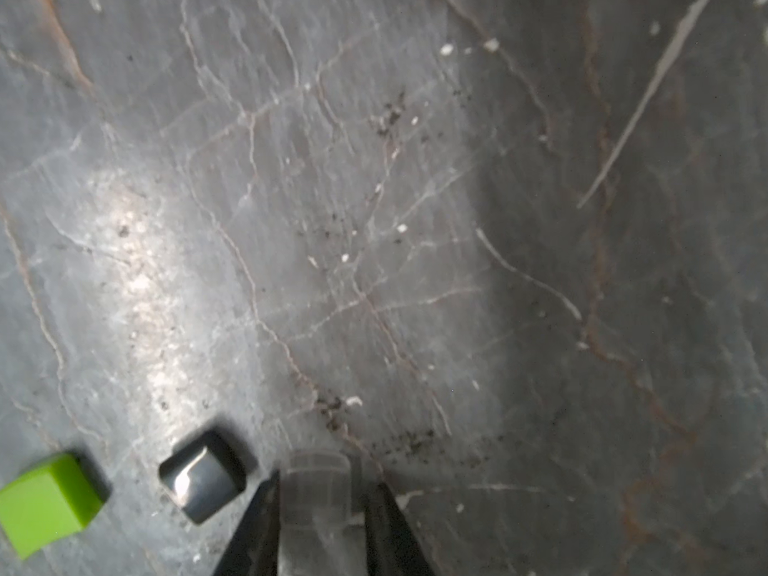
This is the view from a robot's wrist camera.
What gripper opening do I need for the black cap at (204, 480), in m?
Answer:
0.02 metres.
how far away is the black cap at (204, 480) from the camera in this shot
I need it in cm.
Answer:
9 centimetres.
